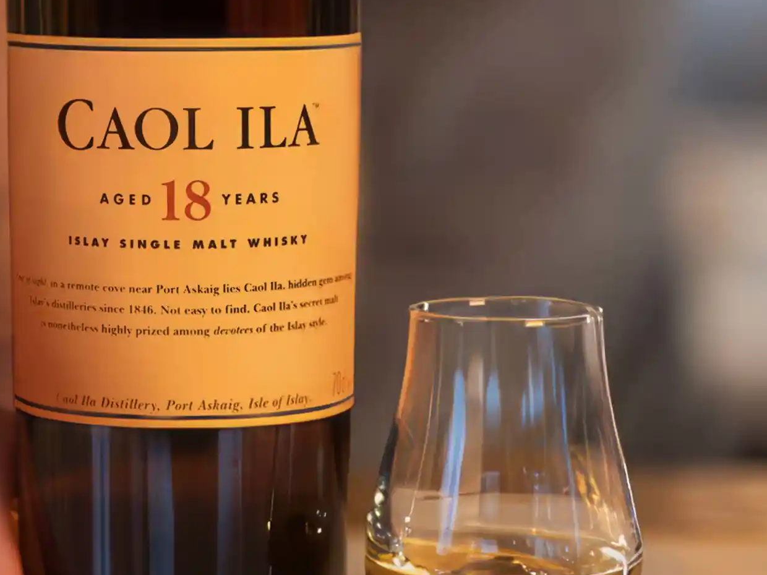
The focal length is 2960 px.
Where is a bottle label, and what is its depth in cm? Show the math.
Pixel: (183, 229)
Edge pixels: (183, 41), (183, 427)
Apparent size = 427 - 41 = 386 px
Real size ≈ 8.4 cm
Distance = focal length * real size / apparent size = 2960 * 8.4 / 386 = 64.4 cm
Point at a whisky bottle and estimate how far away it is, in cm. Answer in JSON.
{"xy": [183, 102], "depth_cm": 63.9}
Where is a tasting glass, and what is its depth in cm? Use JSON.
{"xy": [502, 497], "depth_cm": 64.0}
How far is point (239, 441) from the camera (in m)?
0.649
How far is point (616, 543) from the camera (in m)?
0.646
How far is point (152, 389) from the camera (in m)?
0.645
